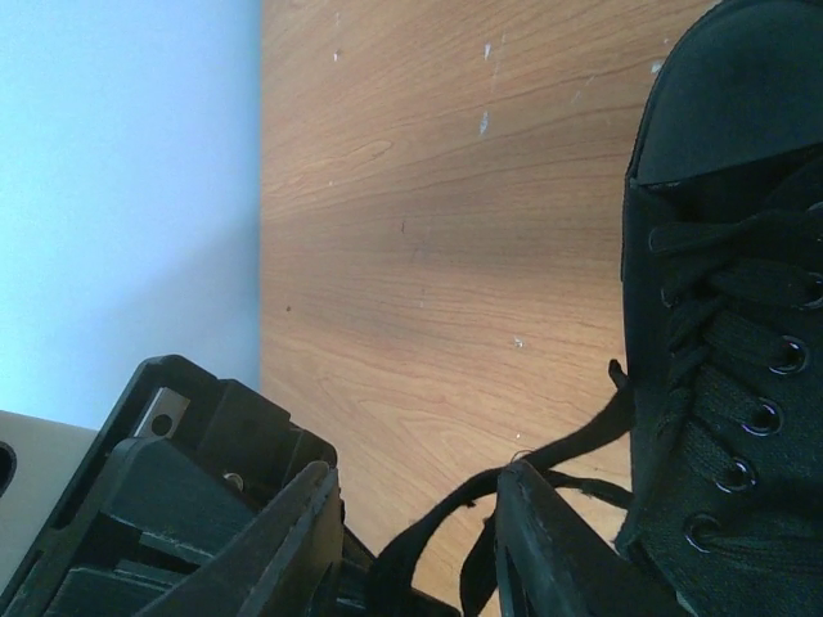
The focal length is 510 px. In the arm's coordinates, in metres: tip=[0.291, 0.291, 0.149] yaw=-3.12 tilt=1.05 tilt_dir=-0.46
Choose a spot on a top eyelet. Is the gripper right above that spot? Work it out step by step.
Top eyelet: pixel (795, 347)
Spot straight below the gripper: (662, 427)
Error right in the image ≈ 0.027 m
Error up in the image ≈ 0.024 m
Image right, in the arm's axes = (cos(yaw), sin(yaw)) = (cos(-3.12), sin(-3.12)) = (-1.000, -0.022)
Image up, in the arm's axes = (-sin(yaw), cos(yaw)) = (0.022, -1.000)
Move = error right × image right + error up × image up = 0.027 × (-1.000, -0.022) + 0.024 × (0.022, -1.000) = (-0.026, -0.025) m
Goal = tip + move = (0.291, 0.291) + (-0.026, -0.025) = (0.265, 0.266) m
Length of the move = √((-0.026)² + (-0.025)²) = 0.036 m
Lined up (within 0.02 m)? 0.036 ≥ 0.02, so no
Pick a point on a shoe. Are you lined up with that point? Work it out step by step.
Shoe: pixel (718, 399)
Spot straight below the gripper: (662, 427)
Error right in the image ≈ 0.012 m
Error up in the image ≈ 0.010 m
Image right, in the arm's axes = (cos(yaw), sin(yaw)) = (cos(-3.12), sin(-3.12)) = (-1.000, -0.022)
Image up, in the arm's axes = (-sin(yaw), cos(yaw)) = (0.022, -1.000)
Move = error right × image right + error up × image up = 0.012 × (-1.000, -0.022) + 0.010 × (0.022, -1.000) = (-0.012, -0.010) m
Goal = tip + move = (0.291, 0.291) + (-0.012, -0.010) = (0.279, 0.281) m
Length of the move = √((-0.012)² + (-0.010)²) = 0.016 m
Lined up (within 0.02 m)? 0.016 < 0.02, so yes
